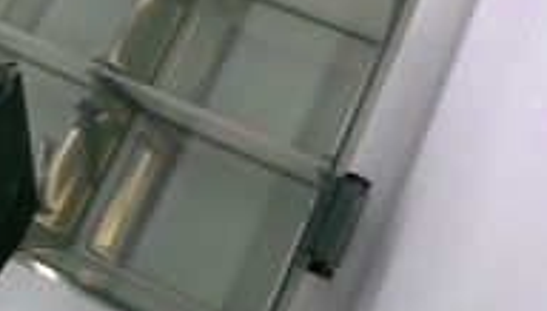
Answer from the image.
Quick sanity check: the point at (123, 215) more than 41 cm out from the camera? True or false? False
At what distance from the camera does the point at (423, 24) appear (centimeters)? The point at (423, 24) sits about 18.9 cm away.
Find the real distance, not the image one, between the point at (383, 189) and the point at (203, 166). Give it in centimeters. They're about 5.4 cm apart.
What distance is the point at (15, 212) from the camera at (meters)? I'd estimate 0.085 m.
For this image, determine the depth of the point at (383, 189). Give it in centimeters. Estimated at 18.1 cm.
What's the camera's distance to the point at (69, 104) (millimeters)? It's 195 mm away.
